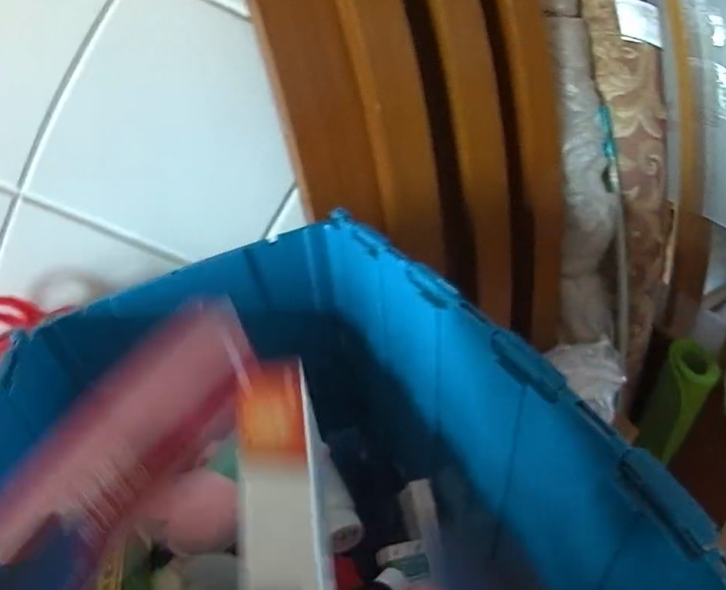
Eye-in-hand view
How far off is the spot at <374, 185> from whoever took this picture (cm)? 68.0 centimetres
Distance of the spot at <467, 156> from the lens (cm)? 68.9 centimetres
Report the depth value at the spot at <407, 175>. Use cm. 66.1 centimetres
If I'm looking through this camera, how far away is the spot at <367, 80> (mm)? 592 millimetres
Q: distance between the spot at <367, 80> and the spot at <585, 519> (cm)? 55.9 centimetres
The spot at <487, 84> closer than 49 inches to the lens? yes
